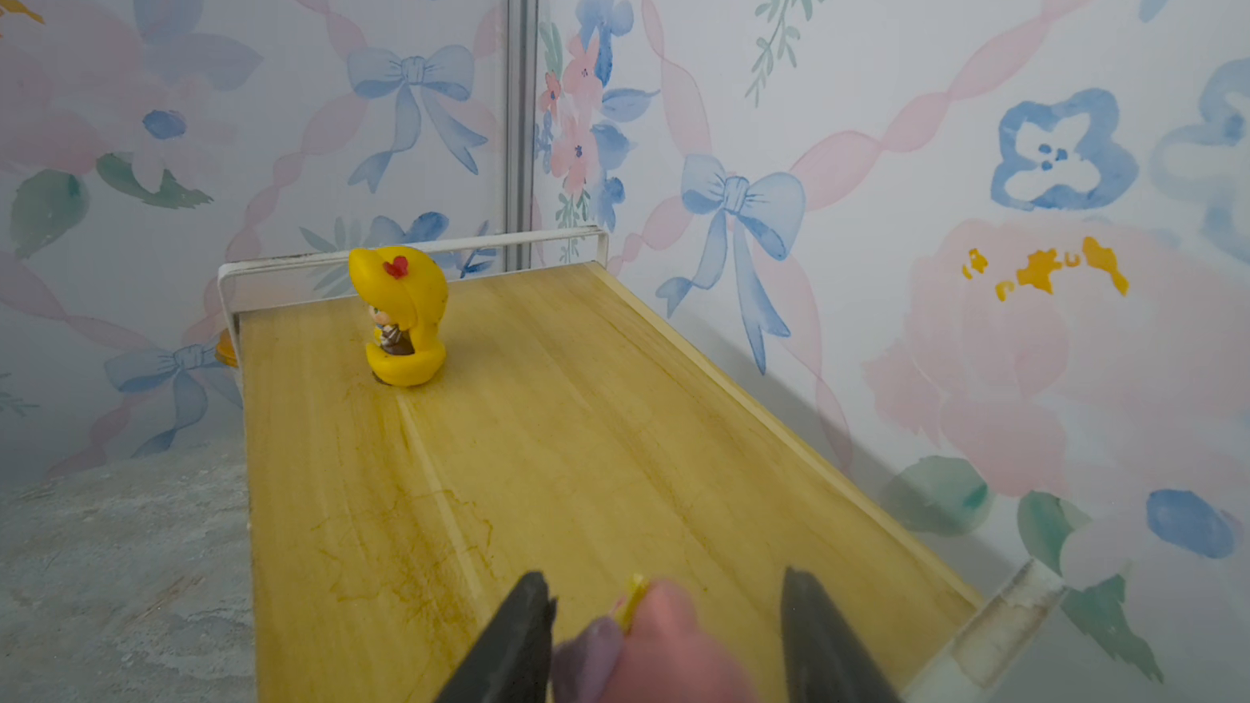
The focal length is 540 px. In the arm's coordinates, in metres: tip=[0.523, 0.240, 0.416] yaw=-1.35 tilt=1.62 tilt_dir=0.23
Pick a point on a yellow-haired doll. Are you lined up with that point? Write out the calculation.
Yellow-haired doll: pixel (400, 283)
Where the gripper would land if lowered straight down: (668, 639)
Offset right in the picture ≈ -0.108 m
Offset up in the picture ≈ 0.128 m
Picture right, in the arm's axes = (cos(yaw), sin(yaw)) = (cos(-1.35), sin(-1.35)) = (0.219, -0.976)
Picture up, in the arm's axes = (-sin(yaw), cos(yaw)) = (0.976, 0.219)
Move = offset right × picture right + offset up × picture up = -0.108 × (0.219, -0.976) + 0.128 × (0.976, 0.219) = (0.101, 0.133) m
New position = tip + move = (0.523, 0.240) + (0.101, 0.133) = (0.624, 0.373) m
Distance to move = √(0.101² + 0.133²) = 0.167 m
Lined up (within 0.02 m)? 0.167 ≥ 0.02, so no
